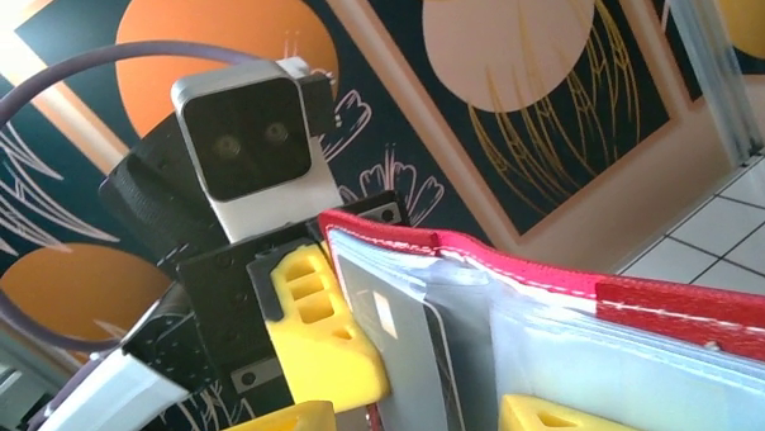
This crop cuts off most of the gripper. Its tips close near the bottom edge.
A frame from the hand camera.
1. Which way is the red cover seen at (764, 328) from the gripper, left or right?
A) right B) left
A
